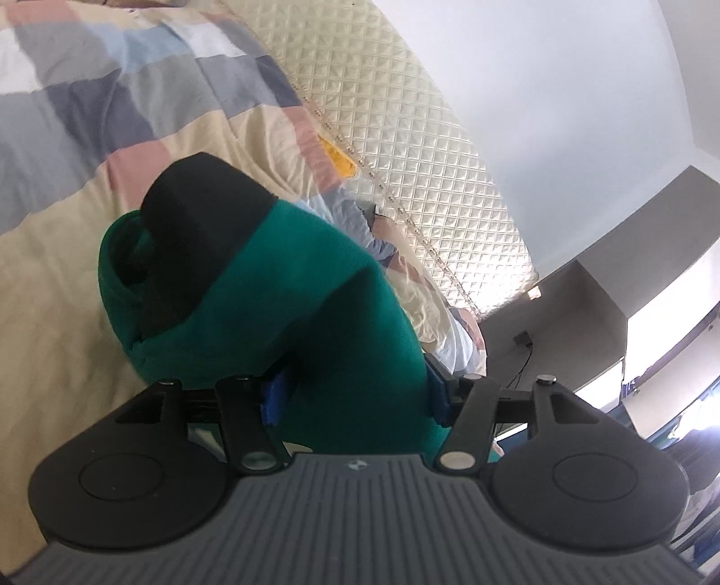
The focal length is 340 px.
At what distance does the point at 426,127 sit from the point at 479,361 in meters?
0.848

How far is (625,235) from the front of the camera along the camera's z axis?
52.74 inches

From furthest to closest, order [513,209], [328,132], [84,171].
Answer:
[513,209] → [328,132] → [84,171]

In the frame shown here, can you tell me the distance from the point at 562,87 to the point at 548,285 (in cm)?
99.7

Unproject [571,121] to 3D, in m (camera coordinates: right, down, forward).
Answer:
(0.940, -0.719, 1.148)

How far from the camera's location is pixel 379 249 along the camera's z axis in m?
0.904

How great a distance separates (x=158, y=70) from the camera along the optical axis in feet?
1.467

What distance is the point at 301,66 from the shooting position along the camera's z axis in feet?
2.911

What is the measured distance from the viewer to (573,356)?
152.4cm

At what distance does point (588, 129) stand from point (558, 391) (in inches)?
64.79

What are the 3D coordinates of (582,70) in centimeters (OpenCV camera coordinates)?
(97.4, -92.8, 100.2)

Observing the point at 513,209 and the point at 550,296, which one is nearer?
the point at 513,209

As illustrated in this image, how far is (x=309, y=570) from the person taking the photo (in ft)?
0.112

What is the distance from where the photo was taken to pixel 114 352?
22.1 cm

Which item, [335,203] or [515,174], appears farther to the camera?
[515,174]

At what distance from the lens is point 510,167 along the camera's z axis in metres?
1.264

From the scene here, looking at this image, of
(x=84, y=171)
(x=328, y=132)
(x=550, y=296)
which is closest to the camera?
(x=84, y=171)

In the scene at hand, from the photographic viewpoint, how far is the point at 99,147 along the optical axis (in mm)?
292

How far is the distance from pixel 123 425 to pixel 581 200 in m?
1.806

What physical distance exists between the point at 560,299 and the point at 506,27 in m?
1.397

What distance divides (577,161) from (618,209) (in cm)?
44.8

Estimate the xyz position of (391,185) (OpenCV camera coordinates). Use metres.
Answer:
(0.111, -0.347, 1.152)

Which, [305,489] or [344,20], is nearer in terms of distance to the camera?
[305,489]
